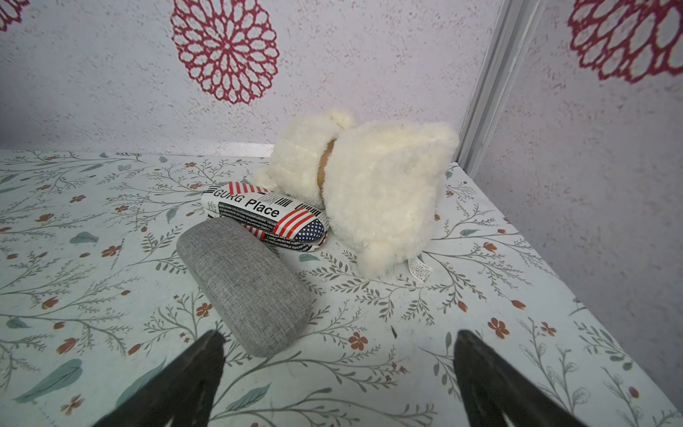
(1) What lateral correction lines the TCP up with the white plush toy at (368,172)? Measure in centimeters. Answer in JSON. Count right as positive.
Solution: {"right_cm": 2.7}
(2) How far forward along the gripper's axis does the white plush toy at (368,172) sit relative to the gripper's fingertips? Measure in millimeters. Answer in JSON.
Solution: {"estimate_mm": 158}
